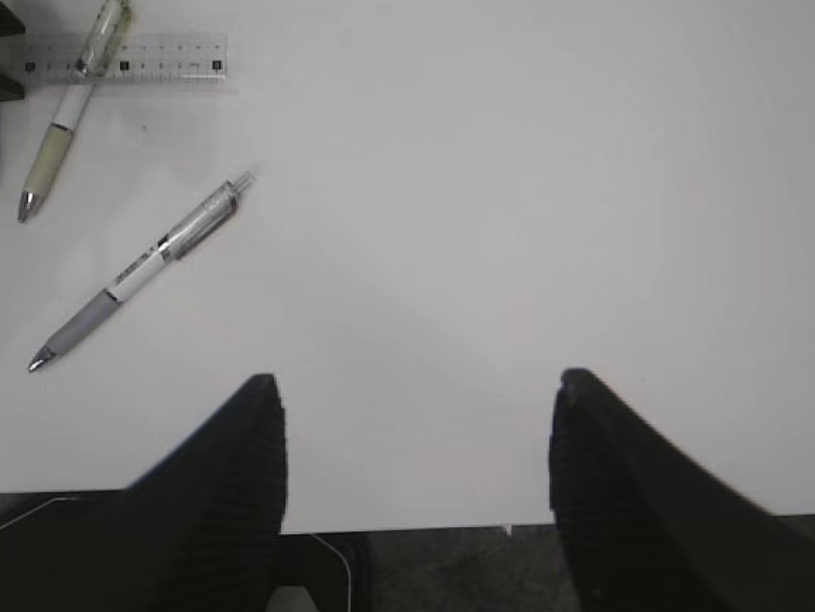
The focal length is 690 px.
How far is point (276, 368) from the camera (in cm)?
37.2
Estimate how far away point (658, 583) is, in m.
0.074
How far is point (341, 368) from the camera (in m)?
0.374
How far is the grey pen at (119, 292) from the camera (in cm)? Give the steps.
Physical size ≈ 15.0 cm
Opposite edges: (29, 371), (252, 177)
Size in pixels = sqrt((252 - 29)^2 + (371 - 177)^2) = 296 px
Depth = focal length * physical size / size in pixels = 690 * 15.0 / 296 = 35.0 cm
